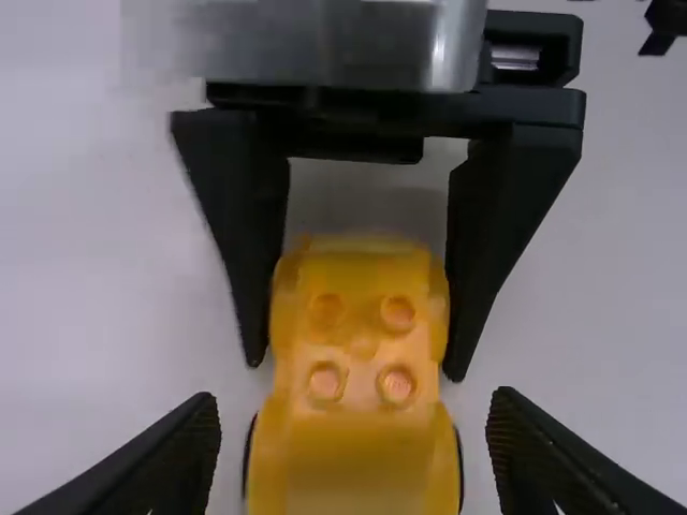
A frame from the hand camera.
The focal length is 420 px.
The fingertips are five centimetres off the table.
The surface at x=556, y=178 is seven centimetres above the table.
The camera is fifteen centimetres above the table.
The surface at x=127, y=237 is zero centimetres above the table.
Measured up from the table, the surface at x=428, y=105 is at eight centimetres.
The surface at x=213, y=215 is five centimetres above the table.
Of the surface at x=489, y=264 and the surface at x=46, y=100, the surface at x=489, y=264 is higher.
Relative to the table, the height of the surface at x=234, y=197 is six centimetres.
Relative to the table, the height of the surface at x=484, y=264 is five centimetres.
